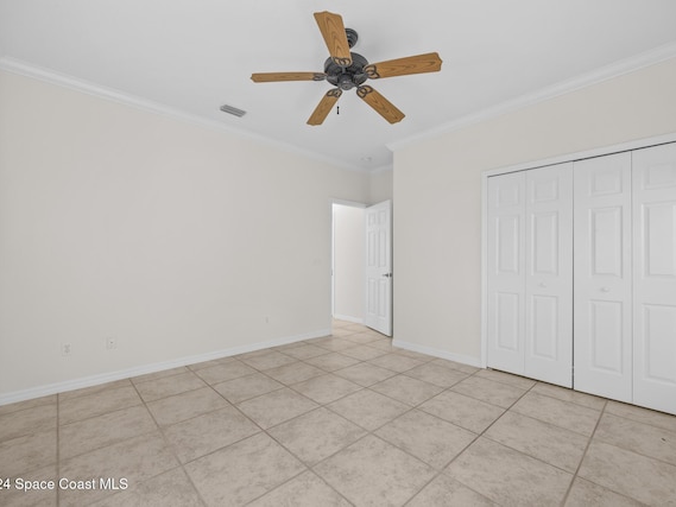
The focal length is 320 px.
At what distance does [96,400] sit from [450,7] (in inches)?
168

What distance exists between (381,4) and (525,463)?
10.3 ft

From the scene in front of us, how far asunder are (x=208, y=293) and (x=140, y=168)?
5.33 feet

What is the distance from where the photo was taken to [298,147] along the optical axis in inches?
192

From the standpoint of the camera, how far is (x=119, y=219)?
339 centimetres

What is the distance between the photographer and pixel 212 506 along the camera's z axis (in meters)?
1.66

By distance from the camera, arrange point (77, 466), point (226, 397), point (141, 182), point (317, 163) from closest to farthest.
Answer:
point (77, 466) → point (226, 397) → point (141, 182) → point (317, 163)

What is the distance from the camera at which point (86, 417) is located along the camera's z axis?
2.61 m

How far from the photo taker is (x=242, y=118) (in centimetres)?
393

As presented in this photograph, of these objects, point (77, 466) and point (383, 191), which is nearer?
point (77, 466)

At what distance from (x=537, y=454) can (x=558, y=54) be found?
10.2 feet

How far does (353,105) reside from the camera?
3518mm

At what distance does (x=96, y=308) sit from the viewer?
326cm

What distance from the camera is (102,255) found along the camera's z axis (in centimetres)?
329

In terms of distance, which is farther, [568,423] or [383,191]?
[383,191]

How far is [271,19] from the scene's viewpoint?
2.30 metres

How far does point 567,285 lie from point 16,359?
5166mm

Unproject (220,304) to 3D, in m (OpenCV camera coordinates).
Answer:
(-1.52, 0.66, 4.14)

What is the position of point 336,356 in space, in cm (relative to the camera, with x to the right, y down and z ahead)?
(-1, 136, 415)

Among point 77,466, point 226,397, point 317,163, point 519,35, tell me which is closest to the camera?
point 77,466

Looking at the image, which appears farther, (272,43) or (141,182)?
(141,182)

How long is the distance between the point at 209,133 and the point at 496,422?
4344mm

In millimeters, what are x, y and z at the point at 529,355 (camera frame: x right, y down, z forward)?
(2053, 1094, 3319)
